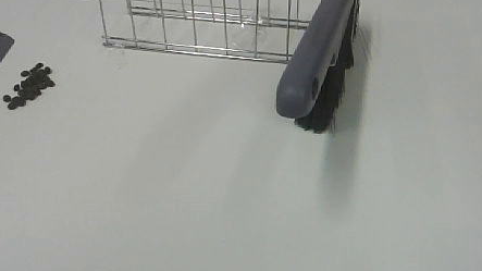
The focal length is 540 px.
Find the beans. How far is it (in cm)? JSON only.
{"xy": [28, 85], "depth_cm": 59.6}
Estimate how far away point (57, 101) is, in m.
0.581
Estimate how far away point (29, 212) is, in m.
0.475
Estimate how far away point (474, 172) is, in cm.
52.8
